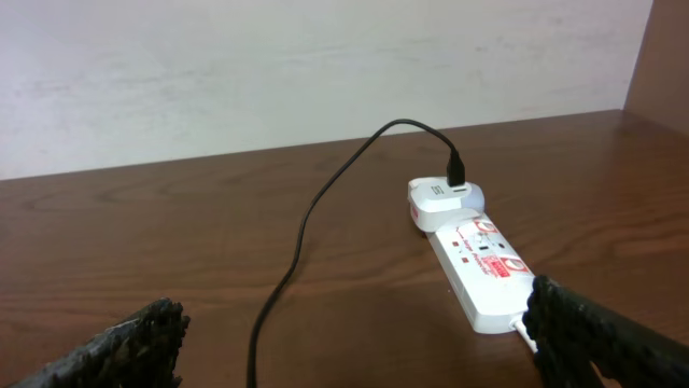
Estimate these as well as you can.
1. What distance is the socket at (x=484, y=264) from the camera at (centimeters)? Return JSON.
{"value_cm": 29.5}
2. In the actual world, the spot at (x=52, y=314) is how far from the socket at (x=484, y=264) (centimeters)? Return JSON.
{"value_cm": 39.8}
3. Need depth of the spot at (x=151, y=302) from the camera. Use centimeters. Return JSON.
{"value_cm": 32.7}
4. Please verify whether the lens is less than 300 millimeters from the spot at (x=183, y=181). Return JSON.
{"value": false}
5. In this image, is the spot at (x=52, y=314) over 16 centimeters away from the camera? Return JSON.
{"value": true}
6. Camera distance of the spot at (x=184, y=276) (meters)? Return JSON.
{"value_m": 0.354}
